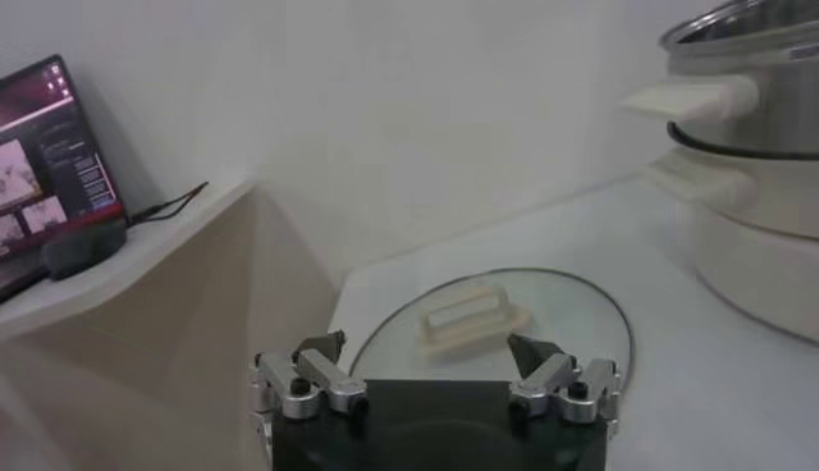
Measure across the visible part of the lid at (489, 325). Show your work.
True size ~ 27.0 cm
Opposite edges: (380, 325), (628, 325)
Apparent size = 628 - 380 = 248 px
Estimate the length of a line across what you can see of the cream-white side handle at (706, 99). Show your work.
True size ~ 8.4 cm
Opposite edges: (626, 99), (758, 99)
Apparent size = 758 - 626 = 132 px
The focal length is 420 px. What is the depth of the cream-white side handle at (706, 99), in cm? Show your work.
Depth = focal length * true size / apparent size = 420 * 8.4 / 132 = 26.7 cm
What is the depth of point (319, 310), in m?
0.75
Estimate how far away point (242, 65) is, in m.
0.59
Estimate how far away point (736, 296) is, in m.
0.33
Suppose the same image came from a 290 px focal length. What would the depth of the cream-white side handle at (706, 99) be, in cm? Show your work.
Depth = focal length * true size / apparent size = 290 * 8.4 / 132 = 18.5 cm
